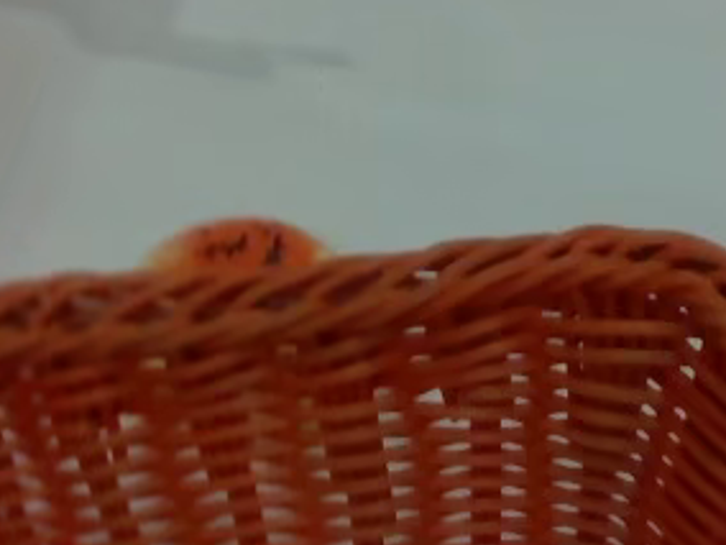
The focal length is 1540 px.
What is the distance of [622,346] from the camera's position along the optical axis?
343 mm

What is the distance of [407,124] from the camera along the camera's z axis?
1.968ft

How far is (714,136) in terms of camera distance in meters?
0.613

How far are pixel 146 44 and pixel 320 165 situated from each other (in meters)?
0.097

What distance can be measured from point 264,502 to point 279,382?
0.033 metres

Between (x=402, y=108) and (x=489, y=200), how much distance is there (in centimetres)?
6.3

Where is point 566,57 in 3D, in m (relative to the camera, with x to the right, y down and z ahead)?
(0.085, -0.091, 0.653)

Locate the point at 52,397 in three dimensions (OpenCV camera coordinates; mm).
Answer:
(-63, 26, 330)

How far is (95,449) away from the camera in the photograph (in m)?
0.337

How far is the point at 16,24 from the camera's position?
0.623 m

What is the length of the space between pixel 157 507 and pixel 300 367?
4.7 centimetres

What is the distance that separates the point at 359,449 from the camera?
13.68 inches

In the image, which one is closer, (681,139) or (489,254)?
(489,254)

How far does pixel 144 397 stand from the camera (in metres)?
0.333

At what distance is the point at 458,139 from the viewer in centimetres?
59.6

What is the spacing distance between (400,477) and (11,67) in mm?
305

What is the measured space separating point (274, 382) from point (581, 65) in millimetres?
352

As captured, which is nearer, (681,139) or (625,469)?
(625,469)

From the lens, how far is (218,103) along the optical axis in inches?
23.44

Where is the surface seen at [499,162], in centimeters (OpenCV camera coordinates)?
(5.1, -4.2, 58.6)
